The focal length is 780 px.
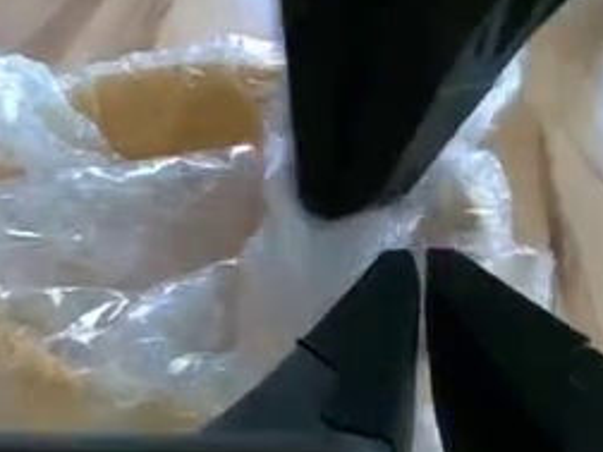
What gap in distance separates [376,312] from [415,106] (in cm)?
5.1

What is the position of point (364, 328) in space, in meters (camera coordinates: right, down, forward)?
(0.006, 0.010, 0.079)

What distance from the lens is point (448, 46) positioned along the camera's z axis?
11.7cm

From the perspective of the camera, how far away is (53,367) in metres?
0.173

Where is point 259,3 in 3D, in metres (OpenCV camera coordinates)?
(-0.022, -0.121, 0.413)

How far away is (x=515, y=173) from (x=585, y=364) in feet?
0.851

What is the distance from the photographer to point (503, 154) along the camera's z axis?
33.0 cm

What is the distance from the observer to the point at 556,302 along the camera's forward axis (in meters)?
0.264

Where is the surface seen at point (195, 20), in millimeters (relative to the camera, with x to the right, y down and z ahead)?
(-54, -105, 390)

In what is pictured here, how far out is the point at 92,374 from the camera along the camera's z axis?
17.0 centimetres

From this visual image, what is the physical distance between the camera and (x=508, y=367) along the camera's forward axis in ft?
0.232

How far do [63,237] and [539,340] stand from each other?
144mm

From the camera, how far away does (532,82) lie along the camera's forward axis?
384mm

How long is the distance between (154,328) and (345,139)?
6.8 centimetres

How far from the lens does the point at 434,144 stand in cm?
13.0

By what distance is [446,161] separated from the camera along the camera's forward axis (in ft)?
0.466
